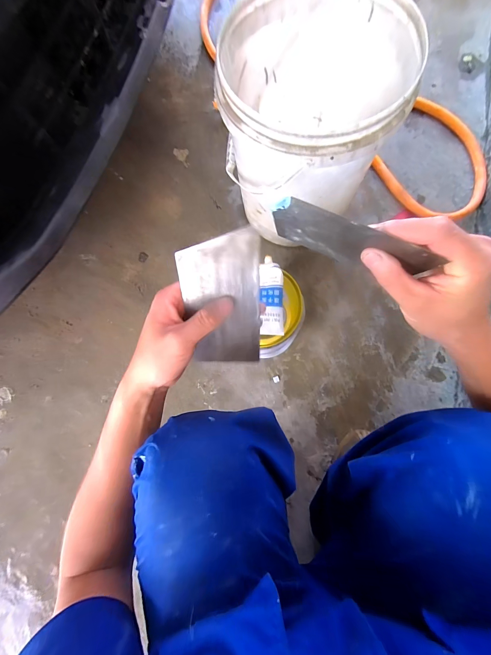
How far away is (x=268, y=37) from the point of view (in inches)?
18.92

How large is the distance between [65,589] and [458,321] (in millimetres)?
444

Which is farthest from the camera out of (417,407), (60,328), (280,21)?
(60,328)

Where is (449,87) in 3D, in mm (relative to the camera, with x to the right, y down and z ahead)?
(560, -656, 770)

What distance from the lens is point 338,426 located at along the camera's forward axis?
0.622 metres

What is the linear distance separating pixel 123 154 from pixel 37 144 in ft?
1.451

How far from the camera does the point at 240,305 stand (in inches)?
10.79

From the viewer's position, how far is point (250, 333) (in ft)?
0.950

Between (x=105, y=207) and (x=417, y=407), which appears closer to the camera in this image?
(x=417, y=407)

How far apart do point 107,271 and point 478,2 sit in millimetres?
1288

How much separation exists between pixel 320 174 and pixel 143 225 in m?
0.501

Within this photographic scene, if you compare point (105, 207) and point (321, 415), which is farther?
point (105, 207)

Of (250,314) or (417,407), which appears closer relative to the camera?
(250,314)

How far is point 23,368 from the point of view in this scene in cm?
67.5

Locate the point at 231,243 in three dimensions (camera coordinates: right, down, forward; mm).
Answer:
(-13, -73, 243)

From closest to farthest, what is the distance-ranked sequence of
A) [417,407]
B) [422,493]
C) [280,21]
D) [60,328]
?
[422,493], [280,21], [417,407], [60,328]

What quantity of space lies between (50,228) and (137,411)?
28.0cm

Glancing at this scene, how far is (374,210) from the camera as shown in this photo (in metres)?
0.726

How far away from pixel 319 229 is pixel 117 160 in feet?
2.380

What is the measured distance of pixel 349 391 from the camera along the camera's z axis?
24.84 inches

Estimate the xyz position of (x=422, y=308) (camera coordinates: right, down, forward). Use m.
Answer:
(0.147, -0.016, 0.233)

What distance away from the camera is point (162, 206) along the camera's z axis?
0.760 meters

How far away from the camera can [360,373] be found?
638 millimetres
